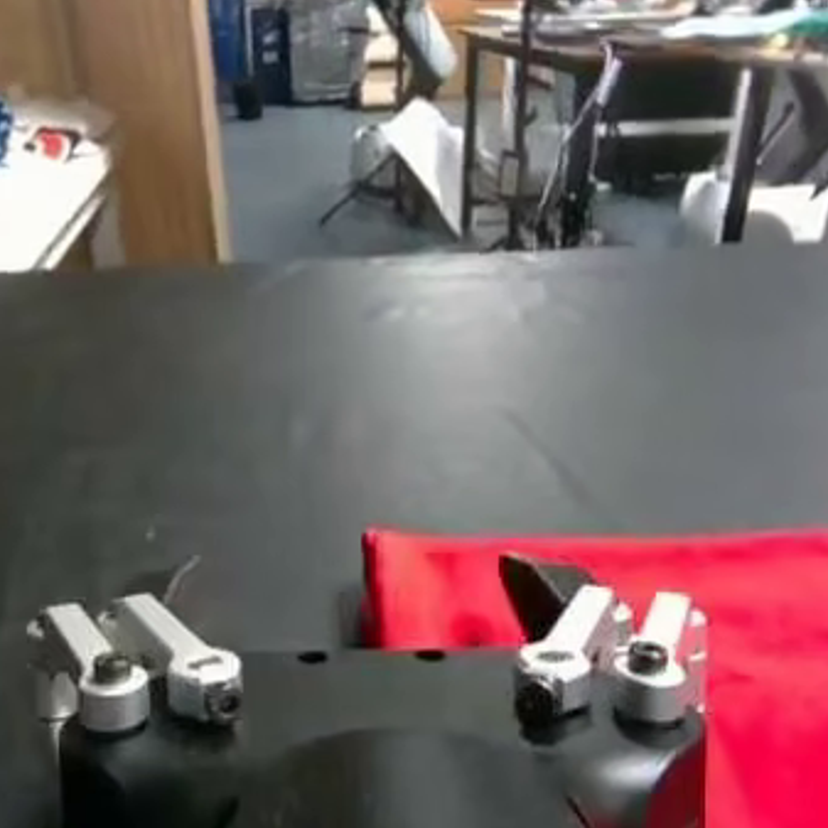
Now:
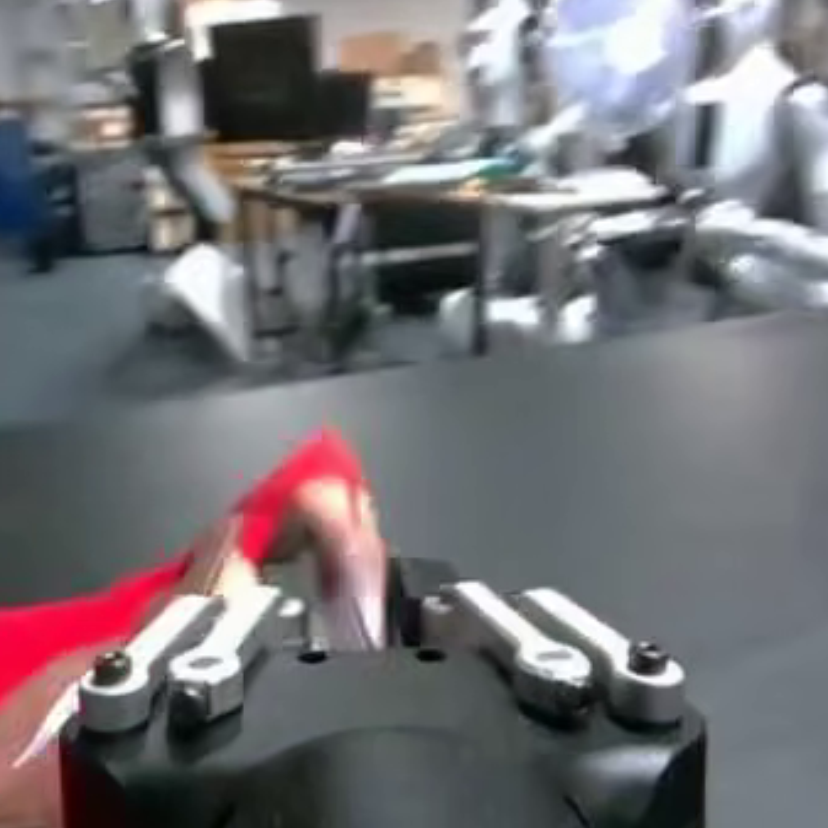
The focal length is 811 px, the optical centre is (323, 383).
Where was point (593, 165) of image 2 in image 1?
out of view
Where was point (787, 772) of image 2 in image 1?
out of view
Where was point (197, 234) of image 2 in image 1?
[413, 89]
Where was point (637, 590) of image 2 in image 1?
out of view
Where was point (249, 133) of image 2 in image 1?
out of view
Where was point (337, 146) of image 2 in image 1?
out of view
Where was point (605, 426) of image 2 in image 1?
out of view
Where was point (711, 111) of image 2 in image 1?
out of view
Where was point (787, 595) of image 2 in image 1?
out of view
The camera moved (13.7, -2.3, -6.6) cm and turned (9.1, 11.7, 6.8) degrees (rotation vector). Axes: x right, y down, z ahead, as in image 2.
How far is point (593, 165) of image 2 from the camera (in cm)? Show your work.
Same point in image 1: out of view, so can't triangulate
Estimated depth: about 184.0 cm
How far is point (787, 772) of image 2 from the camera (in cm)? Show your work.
Same point in image 1: out of view, so can't triangulate
Estimated depth: about 27.3 cm
